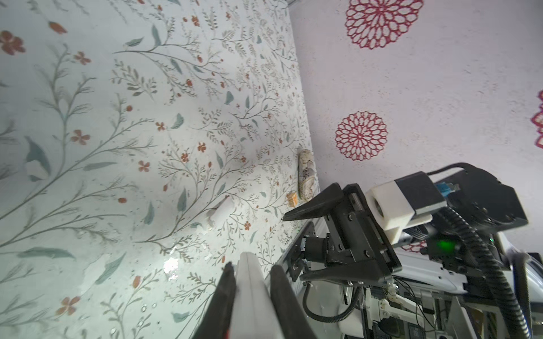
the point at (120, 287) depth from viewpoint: 19.6cm
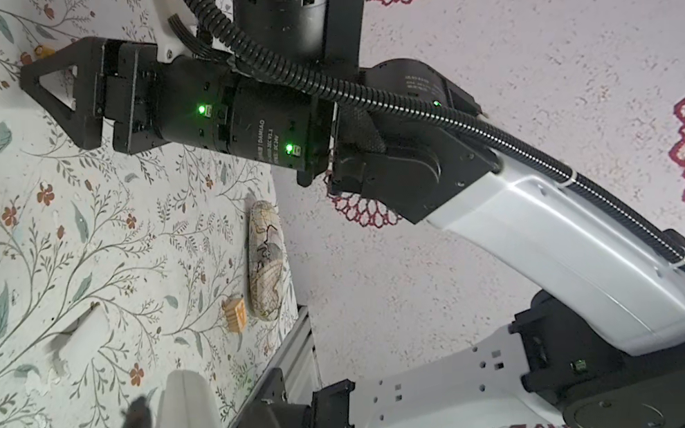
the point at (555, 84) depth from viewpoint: 79.9cm
